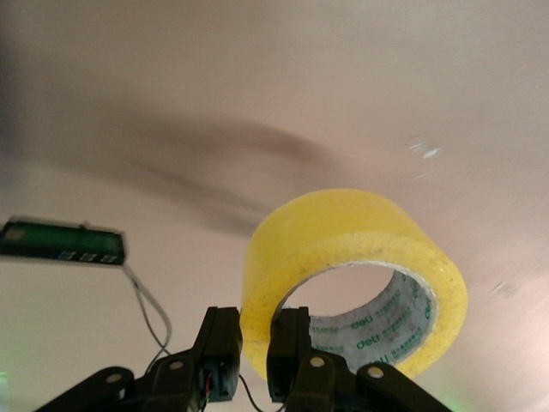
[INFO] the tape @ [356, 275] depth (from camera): 36.6 cm
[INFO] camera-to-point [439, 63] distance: 24.4 cm
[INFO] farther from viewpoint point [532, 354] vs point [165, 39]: Point [532, 354]
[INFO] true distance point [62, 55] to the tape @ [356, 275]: 32.7 cm
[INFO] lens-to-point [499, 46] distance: 23.9 cm
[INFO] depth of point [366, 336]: 22.0 cm
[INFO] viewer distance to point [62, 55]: 22.9 cm
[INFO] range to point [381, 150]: 28.2 cm
